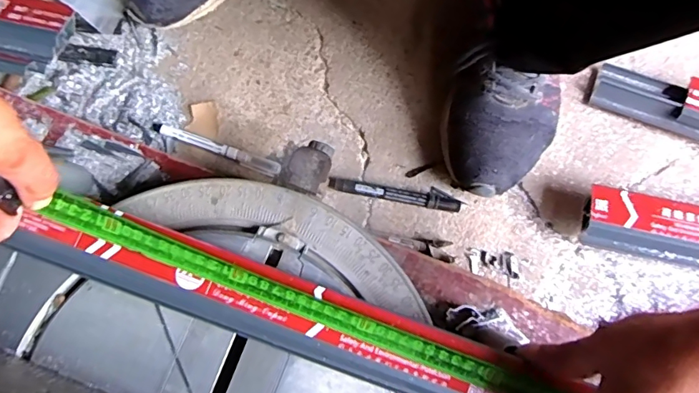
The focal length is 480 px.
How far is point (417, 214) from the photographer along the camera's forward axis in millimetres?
496

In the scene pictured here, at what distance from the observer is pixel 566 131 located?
0.509 m

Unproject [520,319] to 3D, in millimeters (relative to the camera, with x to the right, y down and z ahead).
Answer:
(160, 115, 447)

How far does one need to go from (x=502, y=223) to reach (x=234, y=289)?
0.932 feet

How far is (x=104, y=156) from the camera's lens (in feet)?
1.499

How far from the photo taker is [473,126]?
465 mm

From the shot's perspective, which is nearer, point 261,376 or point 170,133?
point 261,376

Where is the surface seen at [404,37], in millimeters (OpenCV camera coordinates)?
(61, -175, 526)

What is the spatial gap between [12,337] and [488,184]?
0.423m

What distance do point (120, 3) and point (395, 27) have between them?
0.301m

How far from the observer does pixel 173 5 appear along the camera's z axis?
0.496 m

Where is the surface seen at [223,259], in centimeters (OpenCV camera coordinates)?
(-9.3, 4.6, 35.2)

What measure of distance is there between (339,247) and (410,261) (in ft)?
0.285

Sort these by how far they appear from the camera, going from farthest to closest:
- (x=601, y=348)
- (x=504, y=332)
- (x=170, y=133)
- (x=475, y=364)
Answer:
(x=170, y=133), (x=504, y=332), (x=475, y=364), (x=601, y=348)

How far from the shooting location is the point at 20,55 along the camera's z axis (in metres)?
0.463

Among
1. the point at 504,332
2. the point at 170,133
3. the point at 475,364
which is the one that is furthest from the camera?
the point at 170,133

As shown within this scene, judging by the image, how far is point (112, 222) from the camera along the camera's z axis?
35.0 cm

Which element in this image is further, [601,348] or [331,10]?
[331,10]

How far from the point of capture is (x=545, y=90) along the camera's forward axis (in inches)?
18.34

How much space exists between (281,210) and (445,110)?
0.212 meters

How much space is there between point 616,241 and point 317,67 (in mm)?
349

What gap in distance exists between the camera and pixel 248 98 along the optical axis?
1.686 ft

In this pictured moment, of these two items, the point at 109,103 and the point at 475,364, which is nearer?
the point at 475,364
